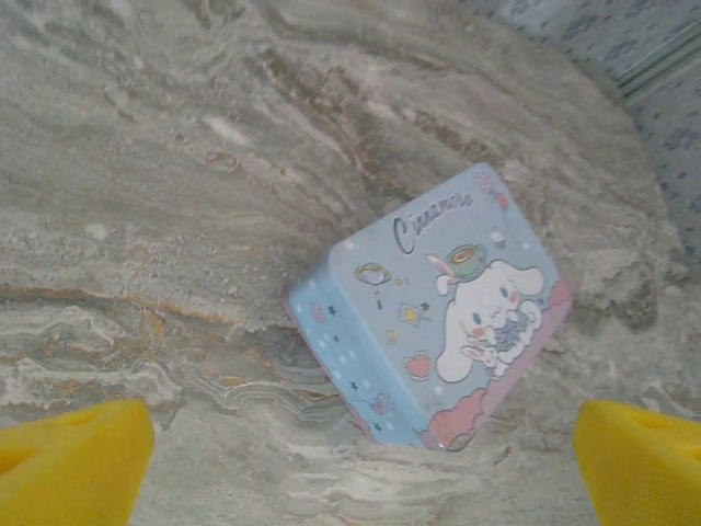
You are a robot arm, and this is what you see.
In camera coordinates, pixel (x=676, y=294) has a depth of 57 cm.
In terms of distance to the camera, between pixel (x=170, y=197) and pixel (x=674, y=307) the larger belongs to pixel (x=674, y=307).
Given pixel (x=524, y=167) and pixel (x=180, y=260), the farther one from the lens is pixel (x=524, y=167).
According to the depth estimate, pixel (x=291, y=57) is 36 cm from the camera.
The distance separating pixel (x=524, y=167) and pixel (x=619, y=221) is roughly 18 cm.
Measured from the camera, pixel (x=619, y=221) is 56 cm away.
